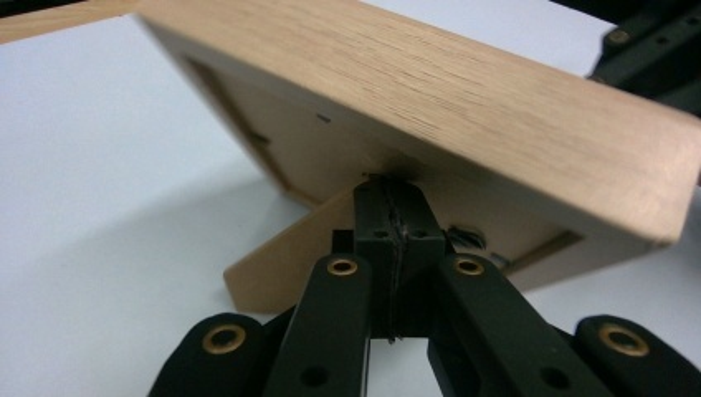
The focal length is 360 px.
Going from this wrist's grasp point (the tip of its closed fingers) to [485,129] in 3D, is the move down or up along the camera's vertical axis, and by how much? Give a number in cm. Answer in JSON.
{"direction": "up", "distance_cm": 2.3}

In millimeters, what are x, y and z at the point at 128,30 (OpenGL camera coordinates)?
(-185, 140, -296)

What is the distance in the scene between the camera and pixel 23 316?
0.14m

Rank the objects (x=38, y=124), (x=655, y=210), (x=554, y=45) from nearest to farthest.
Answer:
1. (x=655, y=210)
2. (x=38, y=124)
3. (x=554, y=45)

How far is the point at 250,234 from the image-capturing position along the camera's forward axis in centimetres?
18.0

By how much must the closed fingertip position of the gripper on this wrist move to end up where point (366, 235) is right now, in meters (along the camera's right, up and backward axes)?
(-0.006, 0.000, 0.037)

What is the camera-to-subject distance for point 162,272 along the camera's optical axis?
0.16m

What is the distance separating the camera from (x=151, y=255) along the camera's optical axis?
0.17 m

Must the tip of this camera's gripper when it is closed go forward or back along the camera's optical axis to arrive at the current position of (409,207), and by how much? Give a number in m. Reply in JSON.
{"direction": "back", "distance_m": 0.026}

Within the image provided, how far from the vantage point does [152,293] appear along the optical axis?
15.5 cm

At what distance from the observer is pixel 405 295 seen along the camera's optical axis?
0.08 metres

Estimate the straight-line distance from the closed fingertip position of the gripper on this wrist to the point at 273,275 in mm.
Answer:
49

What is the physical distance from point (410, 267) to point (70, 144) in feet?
0.74

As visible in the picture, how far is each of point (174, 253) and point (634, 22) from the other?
21.7cm

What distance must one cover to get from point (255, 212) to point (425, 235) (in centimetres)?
13.0

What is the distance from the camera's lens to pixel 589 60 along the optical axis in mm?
342

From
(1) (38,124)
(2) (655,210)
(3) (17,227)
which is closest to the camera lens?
(2) (655,210)

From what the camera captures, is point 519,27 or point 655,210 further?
point 519,27

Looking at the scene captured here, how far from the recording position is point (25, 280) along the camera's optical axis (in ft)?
0.50

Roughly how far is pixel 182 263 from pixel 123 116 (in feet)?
0.40

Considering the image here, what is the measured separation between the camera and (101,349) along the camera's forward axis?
13.9 cm

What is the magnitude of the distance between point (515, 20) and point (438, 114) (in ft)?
1.29

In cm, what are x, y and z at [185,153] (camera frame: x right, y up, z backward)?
(-9.7, 2.7, -21.2)

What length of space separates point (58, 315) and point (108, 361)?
1.25 inches

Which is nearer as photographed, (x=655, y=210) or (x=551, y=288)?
(x=655, y=210)

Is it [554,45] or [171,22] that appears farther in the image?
[554,45]

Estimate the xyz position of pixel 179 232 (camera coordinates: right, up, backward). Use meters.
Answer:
(-0.084, -0.017, -0.176)
